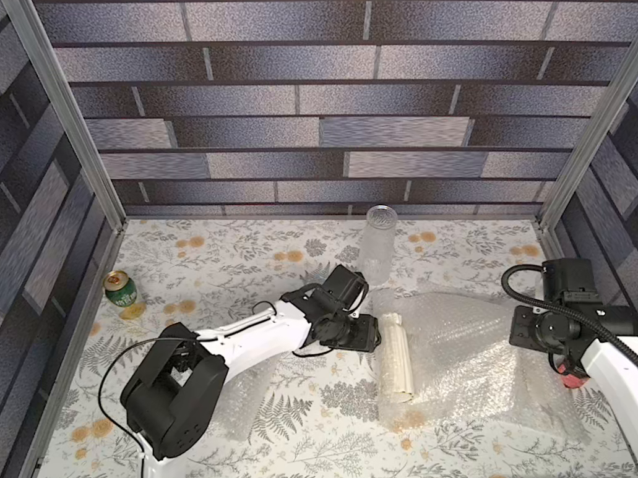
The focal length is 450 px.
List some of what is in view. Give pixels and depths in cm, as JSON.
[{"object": "green drink can", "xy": [120, 289], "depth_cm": 95.4}]
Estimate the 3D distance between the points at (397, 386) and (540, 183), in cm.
71.3
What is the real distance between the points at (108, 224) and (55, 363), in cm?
41.7
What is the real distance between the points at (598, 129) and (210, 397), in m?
1.042
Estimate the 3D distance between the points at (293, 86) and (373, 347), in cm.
58.7
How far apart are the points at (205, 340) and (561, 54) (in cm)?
92.4
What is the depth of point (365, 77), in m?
0.973
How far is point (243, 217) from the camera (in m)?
1.255
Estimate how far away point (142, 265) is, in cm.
113.6
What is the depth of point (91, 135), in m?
1.069
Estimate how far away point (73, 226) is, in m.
1.055
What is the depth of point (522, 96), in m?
1.006
